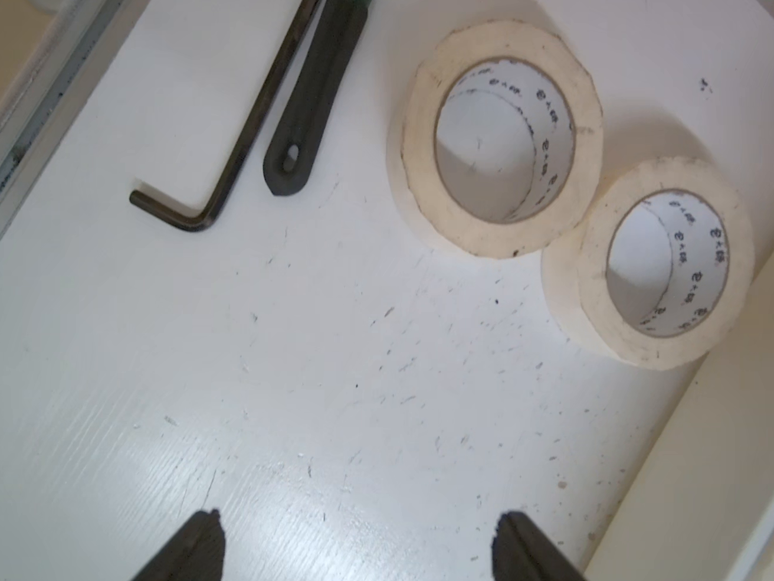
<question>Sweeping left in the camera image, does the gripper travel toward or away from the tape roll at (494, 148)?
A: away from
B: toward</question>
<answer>A</answer>
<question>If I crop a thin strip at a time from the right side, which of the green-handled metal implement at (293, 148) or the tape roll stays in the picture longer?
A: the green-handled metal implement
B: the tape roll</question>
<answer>A</answer>
